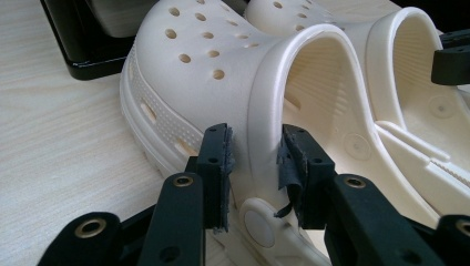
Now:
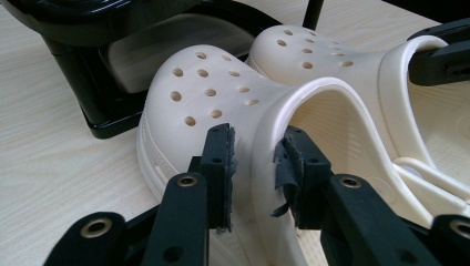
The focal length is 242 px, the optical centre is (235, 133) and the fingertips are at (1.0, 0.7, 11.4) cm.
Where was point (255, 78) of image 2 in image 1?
[253, 30]
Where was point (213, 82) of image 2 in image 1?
[211, 27]
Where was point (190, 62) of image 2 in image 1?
[187, 4]
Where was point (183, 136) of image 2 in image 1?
[177, 72]
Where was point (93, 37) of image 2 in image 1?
out of view
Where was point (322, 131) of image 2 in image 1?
[313, 87]
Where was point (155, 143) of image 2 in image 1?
[144, 78]
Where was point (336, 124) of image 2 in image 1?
[327, 80]
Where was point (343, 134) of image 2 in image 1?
[332, 90]
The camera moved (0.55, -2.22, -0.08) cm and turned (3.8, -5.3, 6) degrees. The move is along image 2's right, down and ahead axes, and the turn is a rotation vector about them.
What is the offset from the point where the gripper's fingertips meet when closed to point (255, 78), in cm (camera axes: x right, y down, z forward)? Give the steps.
Match in image 1: (253, 30)
Lens distortion: small
Corrected for the turn = (253, 30) rotated by (-3.8, 5.3, -6) degrees = (265, 45)
Parallax in y = 45 − 78 = -33 px
Pixels from centre = 45 − 133 = -88 px
Depth = (focal length × move down − pixels from centre × move ahead) ÷ parallax = (242 × (-2.22) − (-88) × (-0.08)) ÷ (-33) = (-537.24 − 7.04) ÷ (-33) = -544.28 ÷ (-33) = 16.5 cm
Right of the camera = (x − centre x) × depth ÷ focal length = (255 − 235) × 16.5 ÷ 242 = 1.4 cm
Down from the camera = (y − centre y) × depth ÷ focal length = (78 − 133) × 16.5 ÷ 242 = -3.8 cm
Offset = (right, down, depth) − fingertips = (1.4, -3.8, 16.5) − (1.0, 0.7, 11.4) = (0.4, -4.5, 5.1) cm
Between the fingers? no
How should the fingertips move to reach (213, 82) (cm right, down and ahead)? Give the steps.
Match in image 1: (211, 27)
Lens distortion: small
Corrected for the turn = (211, 27) rotated by (-3.8, 5.3, -6) degrees = (224, 48)
Parallax in y = 48 − 82 = -34 px
Pixels from centre = 48 − 133 = -85 px
Depth = (focal length × move down − pixels from centre × move ahead) ÷ parallax = (242 × (-2.22) − (-85) × (-0.08)) ÷ (-34) = (-537.24 − 6.8) ÷ (-34) = -544.04 ÷ (-34) = 16.0 cm
Right of the camera = (x − centre x) × depth ÷ focal length = (213 − 235) × 16.0 ÷ 242 = -1.5 cm
Down from the camera = (y − centre y) × depth ÷ focal length = (82 − 133) × 16.0 ÷ 242 = -3.4 cm
Offset = (right, down, depth) − fingertips = (-1.5, -3.4, 16.0) − (1.0, 0.7, 11.4) = (-2.5, -4.1, 4.6) cm
Between the fingers? no
